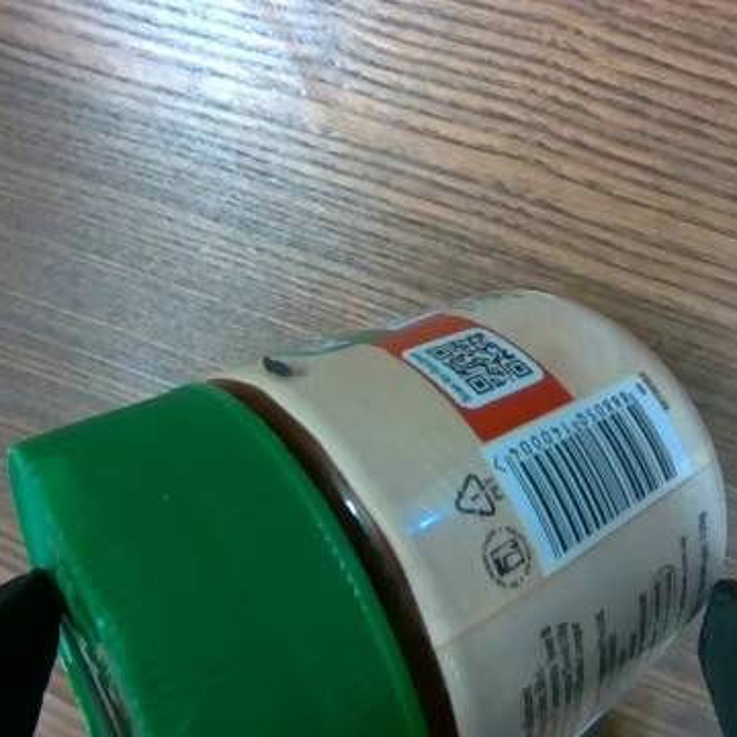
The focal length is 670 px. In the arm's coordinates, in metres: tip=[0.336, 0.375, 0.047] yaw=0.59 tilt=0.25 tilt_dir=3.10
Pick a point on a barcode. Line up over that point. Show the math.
Barcode: at (584, 463)
Spot straight below the gripper: (435, 448)
Offset right in the picture ≈ 0.026 m
Offset up in the picture ≈ 0.023 m (measured parallel to the ground, though from here the point appears below the landing spot)
Picture right, in the arm's axes = (cos(yaw), sin(yaw)) = (cos(0.59), sin(0.59)) = (0.831, 0.556)
Picture up, in the arm's axes = (-sin(yaw), cos(yaw)) = (-0.556, 0.831)
Move = offset right * picture right + offset up * picture up = 0.026 * (0.831, 0.556) + 0.023 * (-0.556, 0.831) = (0.009, 0.034) m
Target = tip + move = (0.336, 0.375) + (0.009, 0.034) = (0.345, 0.409) m
Length of the move = sqrt(0.009^2 + 0.034^2) = 0.035 m
Lined up before moving (within 0.02 m)? 0.035 >= 0.02, so no
